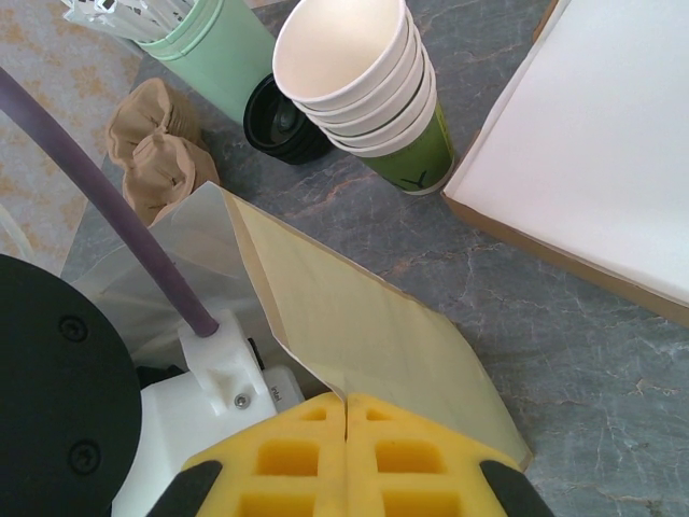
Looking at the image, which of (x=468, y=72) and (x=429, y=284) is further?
(x=468, y=72)

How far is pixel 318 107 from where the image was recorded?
0.816 feet

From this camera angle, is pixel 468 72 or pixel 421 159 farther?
pixel 468 72

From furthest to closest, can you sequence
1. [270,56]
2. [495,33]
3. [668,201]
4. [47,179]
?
[47,179]
[270,56]
[495,33]
[668,201]

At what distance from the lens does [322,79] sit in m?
0.27

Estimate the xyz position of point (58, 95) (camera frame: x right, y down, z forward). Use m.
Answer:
(-0.467, -0.257, 0.670)

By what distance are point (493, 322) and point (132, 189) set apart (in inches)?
15.73

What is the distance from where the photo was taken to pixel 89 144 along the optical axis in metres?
0.72

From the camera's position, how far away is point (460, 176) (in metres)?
0.32

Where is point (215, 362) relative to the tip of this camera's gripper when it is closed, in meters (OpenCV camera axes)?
(-0.045, 0.001, 0.048)

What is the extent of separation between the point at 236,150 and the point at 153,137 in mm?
96

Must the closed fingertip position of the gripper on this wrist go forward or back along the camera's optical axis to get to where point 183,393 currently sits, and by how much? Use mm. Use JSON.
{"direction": "forward", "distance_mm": 56}

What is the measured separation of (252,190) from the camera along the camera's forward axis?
491mm

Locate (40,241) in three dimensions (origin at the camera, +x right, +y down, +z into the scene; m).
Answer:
(-0.500, -0.021, 0.676)

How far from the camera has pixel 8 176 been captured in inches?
24.75

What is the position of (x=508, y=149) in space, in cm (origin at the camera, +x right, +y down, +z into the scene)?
(11.9, -7.8, 31.1)

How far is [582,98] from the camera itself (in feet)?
0.97

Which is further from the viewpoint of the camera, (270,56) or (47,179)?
(47,179)

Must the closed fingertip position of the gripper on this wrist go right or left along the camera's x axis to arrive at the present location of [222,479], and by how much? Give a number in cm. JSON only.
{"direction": "left", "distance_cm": 1.8}

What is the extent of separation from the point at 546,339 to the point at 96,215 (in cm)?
63.2

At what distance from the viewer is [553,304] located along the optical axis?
0.31 meters

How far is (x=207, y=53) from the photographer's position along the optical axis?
401 mm

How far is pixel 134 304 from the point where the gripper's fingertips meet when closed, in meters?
0.10

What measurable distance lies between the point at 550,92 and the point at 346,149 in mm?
158

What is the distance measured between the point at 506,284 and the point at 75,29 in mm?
771

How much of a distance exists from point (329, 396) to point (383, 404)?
0.037 feet

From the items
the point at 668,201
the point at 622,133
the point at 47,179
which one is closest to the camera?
the point at 668,201
